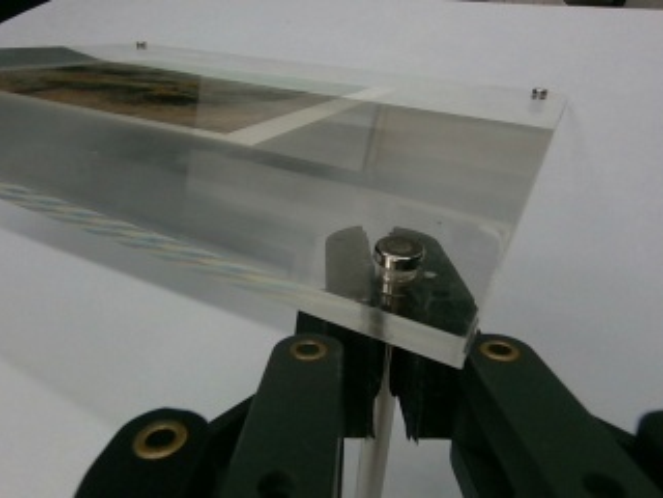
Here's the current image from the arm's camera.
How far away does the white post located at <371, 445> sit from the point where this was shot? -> 88 millimeters
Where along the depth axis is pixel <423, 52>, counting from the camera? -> 313 millimeters
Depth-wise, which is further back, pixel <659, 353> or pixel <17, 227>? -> pixel <17, 227>
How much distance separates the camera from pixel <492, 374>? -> 65 millimeters
